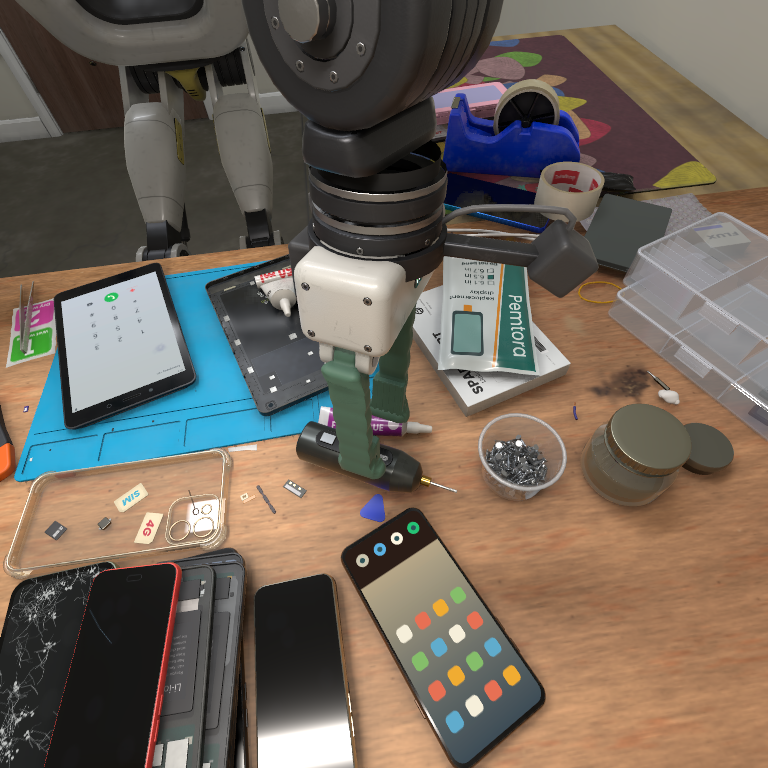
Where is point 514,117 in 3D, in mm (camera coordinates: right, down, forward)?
(180, -368, 625)

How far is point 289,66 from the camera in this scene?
157mm

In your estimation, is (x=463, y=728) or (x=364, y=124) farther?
(x=463, y=728)

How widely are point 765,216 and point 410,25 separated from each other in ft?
2.179

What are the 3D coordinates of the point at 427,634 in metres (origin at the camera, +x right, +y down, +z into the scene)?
(0.030, 0.171, 0.309)

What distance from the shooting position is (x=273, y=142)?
2.305 metres

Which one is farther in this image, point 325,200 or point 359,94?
point 325,200

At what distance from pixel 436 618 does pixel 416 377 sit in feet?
0.712

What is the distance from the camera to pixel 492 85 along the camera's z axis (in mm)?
776

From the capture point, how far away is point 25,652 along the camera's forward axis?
0.306 metres

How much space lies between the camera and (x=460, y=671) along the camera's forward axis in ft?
0.971

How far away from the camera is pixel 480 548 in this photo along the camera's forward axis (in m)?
0.350

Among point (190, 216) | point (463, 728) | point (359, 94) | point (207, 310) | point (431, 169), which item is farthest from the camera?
point (190, 216)

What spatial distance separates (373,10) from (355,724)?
0.363 m

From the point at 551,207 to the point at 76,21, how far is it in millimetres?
974

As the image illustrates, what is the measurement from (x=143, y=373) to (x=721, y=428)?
0.547 meters

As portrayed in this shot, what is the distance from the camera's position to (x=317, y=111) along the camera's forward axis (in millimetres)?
164

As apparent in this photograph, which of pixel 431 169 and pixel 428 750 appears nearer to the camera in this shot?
pixel 431 169

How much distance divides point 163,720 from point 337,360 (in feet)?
0.797

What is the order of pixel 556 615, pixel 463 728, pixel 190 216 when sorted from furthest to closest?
pixel 190 216 > pixel 556 615 > pixel 463 728

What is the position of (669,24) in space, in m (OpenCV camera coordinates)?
(0.566, -0.712, 0.897)

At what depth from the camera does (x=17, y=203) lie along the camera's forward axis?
2.066m

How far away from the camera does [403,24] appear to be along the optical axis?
0.133 m
